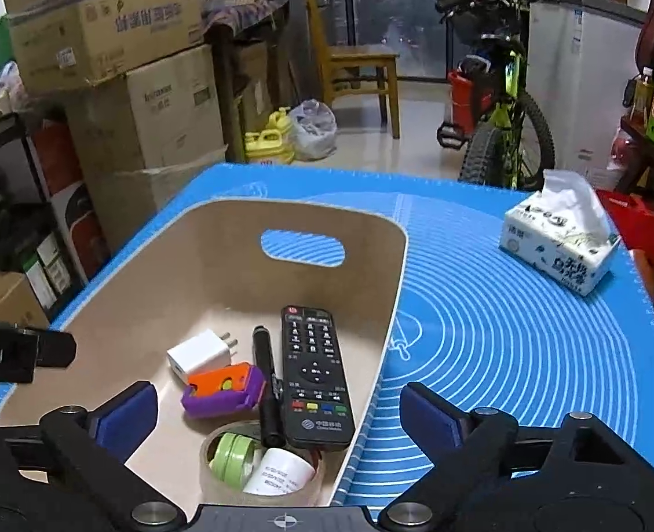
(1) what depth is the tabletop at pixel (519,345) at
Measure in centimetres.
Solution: I'd say 38.8 centimetres.
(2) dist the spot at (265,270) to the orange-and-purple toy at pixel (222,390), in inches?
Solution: 5.6 inches
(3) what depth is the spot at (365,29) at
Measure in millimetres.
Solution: About 2852 millimetres.
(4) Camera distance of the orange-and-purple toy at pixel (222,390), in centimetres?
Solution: The depth is 30.9 centimetres.
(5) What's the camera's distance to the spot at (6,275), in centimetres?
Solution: It's 90.5 centimetres away.
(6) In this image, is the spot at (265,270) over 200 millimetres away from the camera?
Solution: yes
